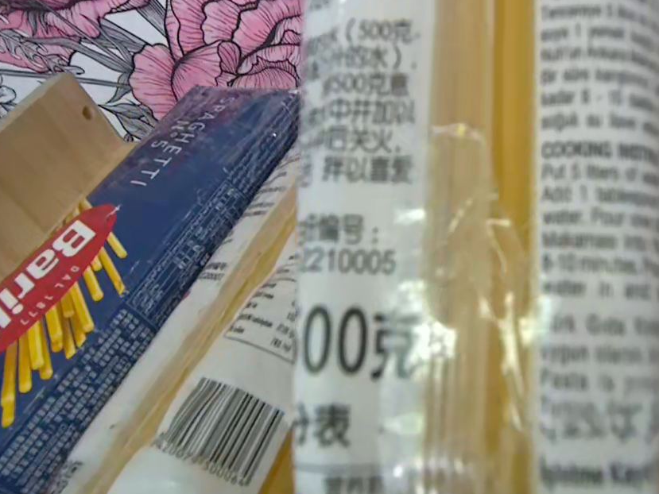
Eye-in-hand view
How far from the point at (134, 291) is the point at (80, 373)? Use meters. About 0.031 meters.
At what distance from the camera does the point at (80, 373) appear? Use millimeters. About 215 millimeters from the camera.
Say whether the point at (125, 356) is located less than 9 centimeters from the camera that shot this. no
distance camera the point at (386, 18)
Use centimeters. 7.1 centimeters from the camera.
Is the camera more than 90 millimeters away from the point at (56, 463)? yes
